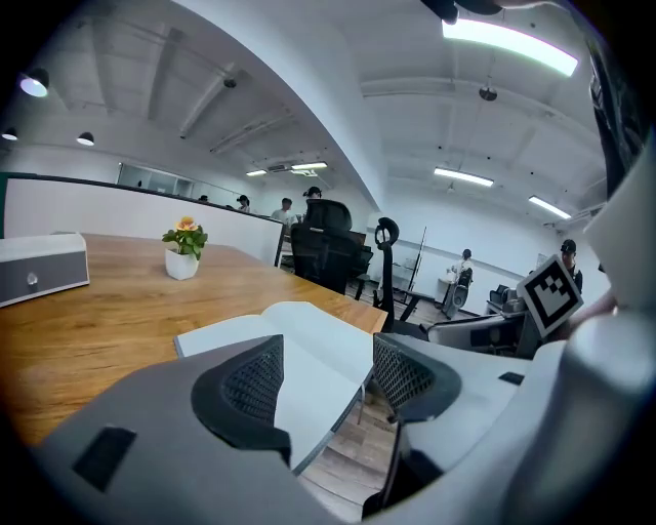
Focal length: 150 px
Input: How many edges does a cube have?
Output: A cube has 12 edges.
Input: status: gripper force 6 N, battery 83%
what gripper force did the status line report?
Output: The reported gripper force is 6 N.
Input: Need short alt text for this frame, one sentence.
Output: Wide-angle wrist-camera view of a gripper over a wooden desk in an office, with people and office chairs in the background.
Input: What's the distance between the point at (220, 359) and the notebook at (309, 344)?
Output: That's roughly 0.19 meters.
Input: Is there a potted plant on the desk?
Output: Yes, there's a small plant in a white pot on the desk.
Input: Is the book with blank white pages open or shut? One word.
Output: Open
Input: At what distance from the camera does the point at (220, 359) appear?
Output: 0.05 meters from the camera.
